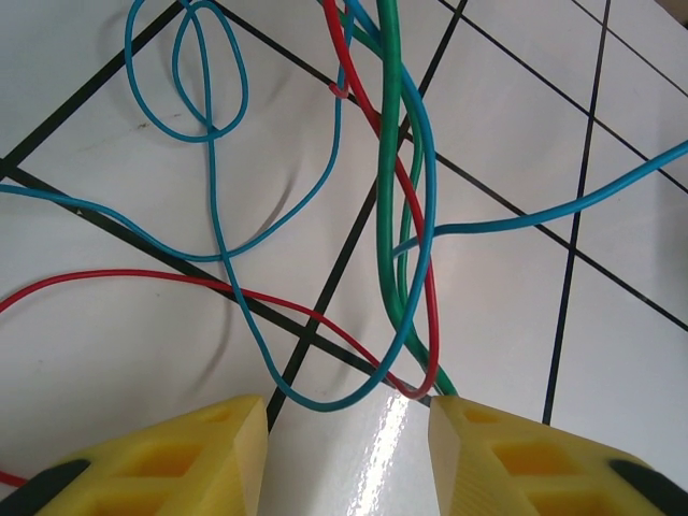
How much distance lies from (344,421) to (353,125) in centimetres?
11.4

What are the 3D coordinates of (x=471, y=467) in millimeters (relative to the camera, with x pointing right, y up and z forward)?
(20, -32, 66)

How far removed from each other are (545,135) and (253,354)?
19.1 centimetres

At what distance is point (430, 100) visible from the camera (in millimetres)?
198

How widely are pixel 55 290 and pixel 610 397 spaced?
0.210 meters

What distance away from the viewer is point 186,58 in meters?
0.154

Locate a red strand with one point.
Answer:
(433, 349)

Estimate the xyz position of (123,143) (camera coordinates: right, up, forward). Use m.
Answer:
(-0.070, 0.037, 0.134)

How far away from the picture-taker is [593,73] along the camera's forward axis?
269mm

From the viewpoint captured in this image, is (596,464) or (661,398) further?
(661,398)

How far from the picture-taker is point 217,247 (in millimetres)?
135

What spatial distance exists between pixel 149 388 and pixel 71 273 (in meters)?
0.038

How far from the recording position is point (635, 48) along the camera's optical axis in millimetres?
305

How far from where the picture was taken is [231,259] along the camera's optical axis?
136 mm

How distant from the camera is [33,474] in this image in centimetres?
10.0

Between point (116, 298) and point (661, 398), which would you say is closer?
point (116, 298)

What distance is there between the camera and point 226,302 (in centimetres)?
13.1

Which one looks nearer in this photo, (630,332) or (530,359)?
(530,359)
